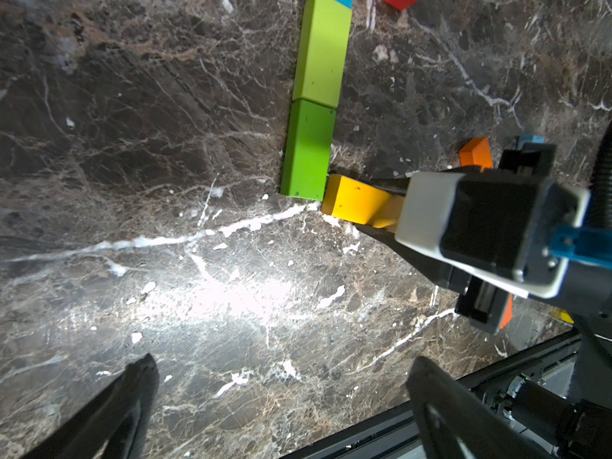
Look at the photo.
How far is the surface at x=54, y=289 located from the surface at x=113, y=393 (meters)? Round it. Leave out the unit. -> 0.10
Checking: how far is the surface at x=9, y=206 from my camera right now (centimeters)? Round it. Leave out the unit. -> 11
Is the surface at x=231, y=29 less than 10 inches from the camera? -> Yep
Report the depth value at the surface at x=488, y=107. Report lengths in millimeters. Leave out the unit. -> 304
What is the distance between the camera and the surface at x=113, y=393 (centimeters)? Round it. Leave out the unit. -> 7
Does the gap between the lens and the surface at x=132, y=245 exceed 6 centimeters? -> Yep
